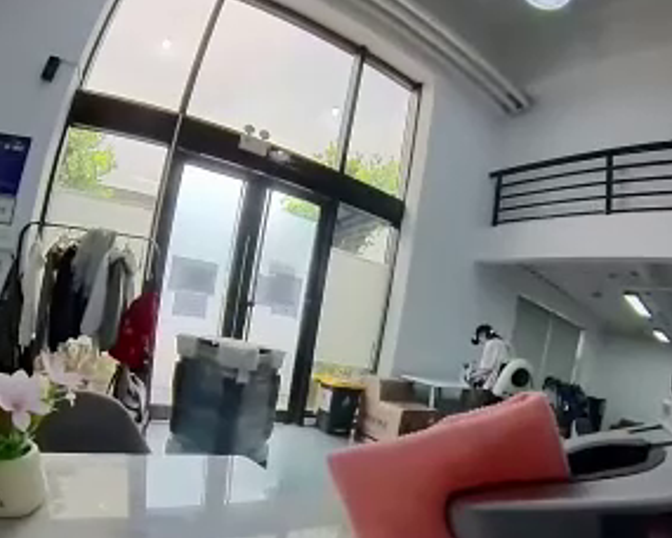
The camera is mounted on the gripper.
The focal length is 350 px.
The photo places the cloth at (449, 482) at a depth of 0.4 ft.
As the crow flies, the point at (501, 312) to the cloth at (449, 482) is 17.5 ft.
In this image, the depth of the point at (48, 265) is roughly 7.2 ft.
Straight-line distance, the point at (81, 154) to the point at (182, 208): 3.4 ft.
In the real scene, the point at (145, 312) and the point at (196, 194) are separated by 4.3 ft, point to point.
A straight line from the point at (145, 340) to the point at (48, 265) would be 2.9 ft long.
Between the point at (501, 312) and the point at (145, 340), the object deeper in the scene is the point at (501, 312).
The point at (81, 154) has a depth from the camera of 9.3 ft.
